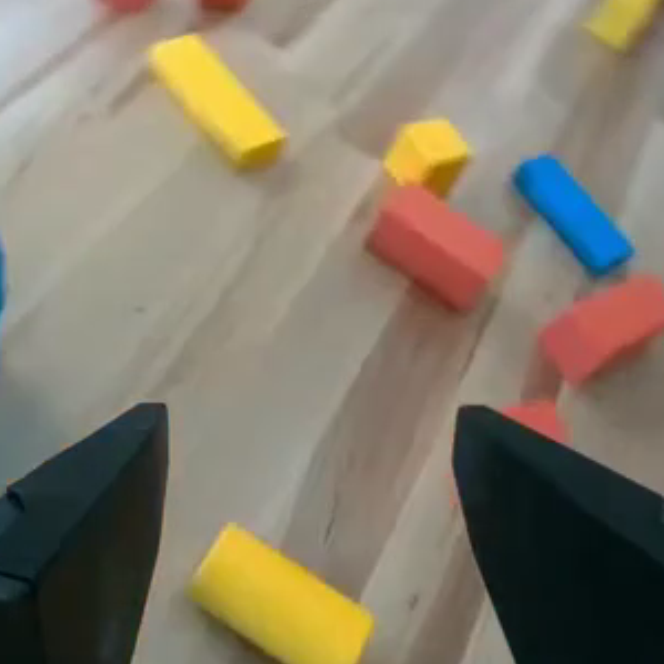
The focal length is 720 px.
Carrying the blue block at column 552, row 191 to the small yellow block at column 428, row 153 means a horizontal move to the left in the frame.
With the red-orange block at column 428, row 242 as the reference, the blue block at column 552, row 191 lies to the right in the picture.
